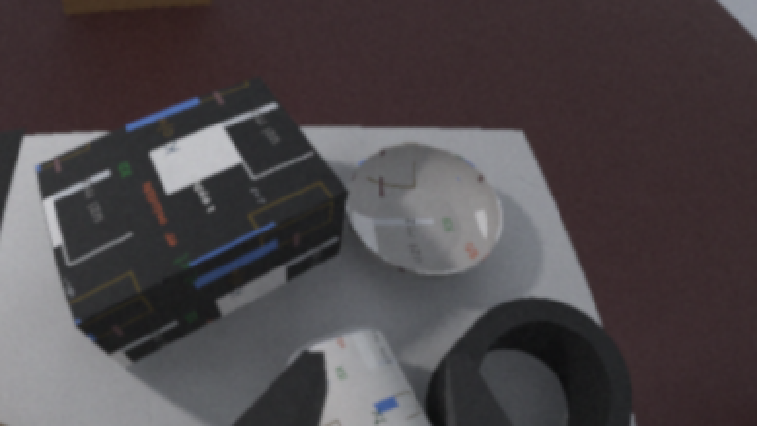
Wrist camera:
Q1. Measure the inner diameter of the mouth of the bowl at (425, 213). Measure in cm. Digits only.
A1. 9.9

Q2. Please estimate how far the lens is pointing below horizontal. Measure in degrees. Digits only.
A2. 54

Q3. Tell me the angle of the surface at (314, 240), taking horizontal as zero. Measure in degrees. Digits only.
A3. 90

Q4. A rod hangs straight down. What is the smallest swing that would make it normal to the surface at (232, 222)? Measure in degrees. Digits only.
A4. 0

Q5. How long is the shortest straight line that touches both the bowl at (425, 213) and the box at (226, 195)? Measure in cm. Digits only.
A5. 0.7

